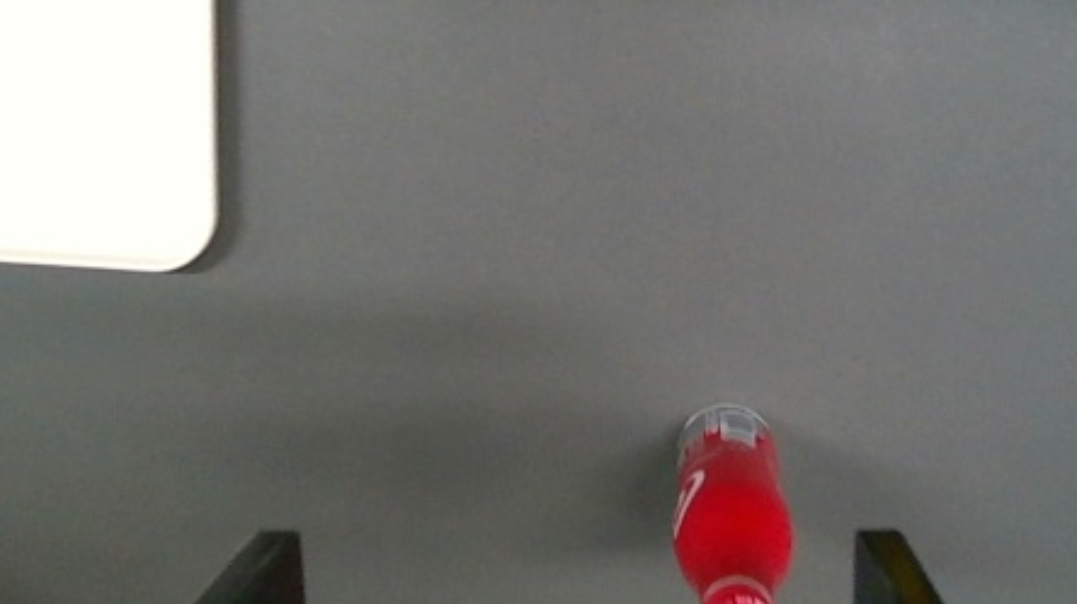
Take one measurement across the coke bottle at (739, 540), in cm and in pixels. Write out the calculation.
Real size ≈ 4.9 cm
Edge pixels: (673, 540), (791, 540)
Size in pixels = 791 - 673 = 118 px
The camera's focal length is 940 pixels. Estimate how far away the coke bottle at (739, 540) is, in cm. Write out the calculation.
Depth = focal length × real size / size in pixels = 940 × 4.9 / 118 = 39.0 cm
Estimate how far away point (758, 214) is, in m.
0.496
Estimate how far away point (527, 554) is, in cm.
52.8
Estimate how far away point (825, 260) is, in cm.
49.7
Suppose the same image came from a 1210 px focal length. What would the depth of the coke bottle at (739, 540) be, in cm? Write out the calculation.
Depth = focal length × real size / size in pixels = 1210 × 4.9 / 118 = 50.2 cm
